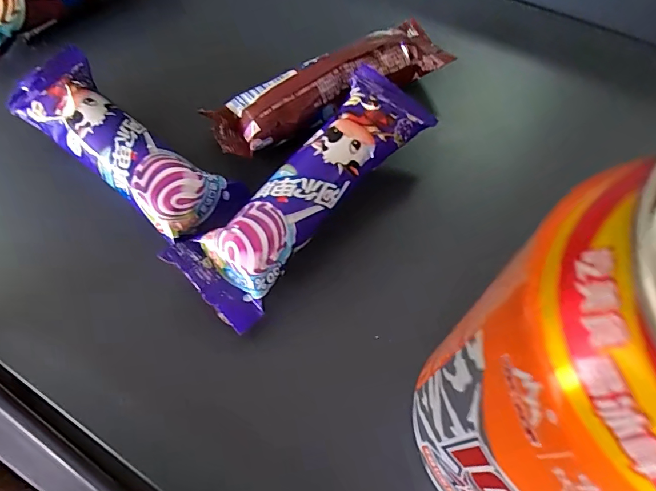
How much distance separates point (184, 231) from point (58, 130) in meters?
0.075

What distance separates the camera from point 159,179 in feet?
0.548

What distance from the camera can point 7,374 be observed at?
6.10 inches

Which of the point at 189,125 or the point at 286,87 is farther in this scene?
the point at 189,125

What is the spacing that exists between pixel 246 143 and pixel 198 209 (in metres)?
0.035

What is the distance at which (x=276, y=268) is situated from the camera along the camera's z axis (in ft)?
0.516

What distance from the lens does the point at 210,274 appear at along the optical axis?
0.528 ft

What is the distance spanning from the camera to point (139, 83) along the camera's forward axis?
23.2 centimetres

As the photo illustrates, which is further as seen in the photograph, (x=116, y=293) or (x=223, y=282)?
(x=116, y=293)

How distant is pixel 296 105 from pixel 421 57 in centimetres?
6.5

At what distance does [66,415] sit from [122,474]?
2.9 centimetres

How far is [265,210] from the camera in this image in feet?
0.514

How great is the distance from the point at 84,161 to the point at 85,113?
1.9 centimetres

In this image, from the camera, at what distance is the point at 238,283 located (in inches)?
6.27

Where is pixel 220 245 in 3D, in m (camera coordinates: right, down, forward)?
(-0.039, 0.000, 0.159)

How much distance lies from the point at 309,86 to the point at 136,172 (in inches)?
3.13

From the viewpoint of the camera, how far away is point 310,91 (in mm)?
189

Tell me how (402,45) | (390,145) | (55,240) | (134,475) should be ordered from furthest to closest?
(55,240) → (402,45) → (390,145) → (134,475)

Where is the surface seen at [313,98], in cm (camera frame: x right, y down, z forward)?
(-0.6, -6.4, 19.0)

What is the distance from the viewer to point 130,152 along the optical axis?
0.170 meters

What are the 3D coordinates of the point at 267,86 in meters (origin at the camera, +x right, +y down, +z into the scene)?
(-0.026, -0.069, 0.189)

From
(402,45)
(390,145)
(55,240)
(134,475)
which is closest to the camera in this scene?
(134,475)
